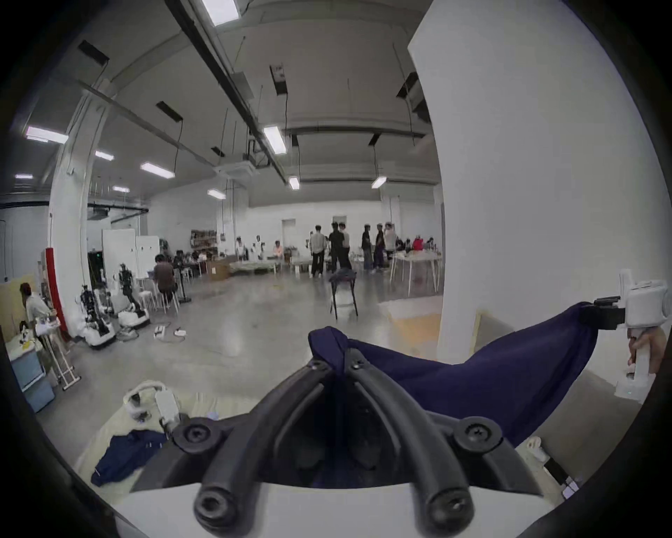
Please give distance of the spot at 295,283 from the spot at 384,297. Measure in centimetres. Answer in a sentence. The spot at 384,297 lies at a distance from the spot at 295,283 of about 260.0 cm.
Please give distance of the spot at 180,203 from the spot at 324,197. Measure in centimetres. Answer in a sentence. The spot at 324,197 lies at a distance from the spot at 180,203 of about 618.6 cm.
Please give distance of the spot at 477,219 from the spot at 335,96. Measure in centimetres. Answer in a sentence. The spot at 335,96 lies at a distance from the spot at 477,219 of about 536.7 cm.
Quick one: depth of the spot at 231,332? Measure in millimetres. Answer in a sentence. In camera coordinates, the spot at 231,332 has a depth of 2585 mm.
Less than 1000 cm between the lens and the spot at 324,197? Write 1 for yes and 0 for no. 1
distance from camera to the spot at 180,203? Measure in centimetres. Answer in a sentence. The camera is separated from the spot at 180,203 by 643.2 cm.
